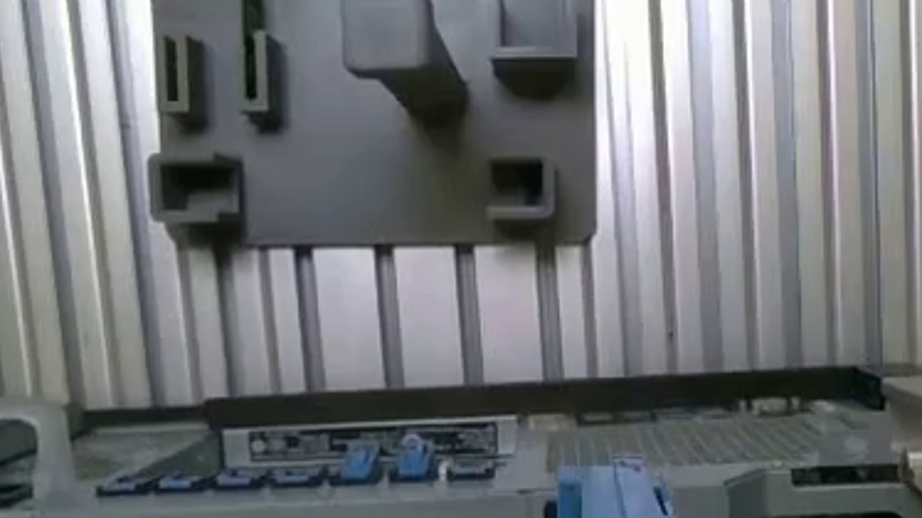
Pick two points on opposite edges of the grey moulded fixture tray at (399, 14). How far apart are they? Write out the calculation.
True size ≈ 20.2 cm
Endpoints: (153, 16), (592, 13)
Size in pixels = √((592 − 153)² + (16 − 13)²) = 439 px
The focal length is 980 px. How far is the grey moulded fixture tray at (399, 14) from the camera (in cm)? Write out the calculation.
Depth = focal length × true size / size in pixels = 980 × 20.2 / 439 = 45.1 cm
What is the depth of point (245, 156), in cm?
45.5
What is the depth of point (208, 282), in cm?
46.7
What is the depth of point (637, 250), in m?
0.470
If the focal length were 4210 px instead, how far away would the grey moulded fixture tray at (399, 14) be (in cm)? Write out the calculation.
Depth = focal length × true size / size in pixels = 4210 × 20.2 / 439 = 193.7 cm
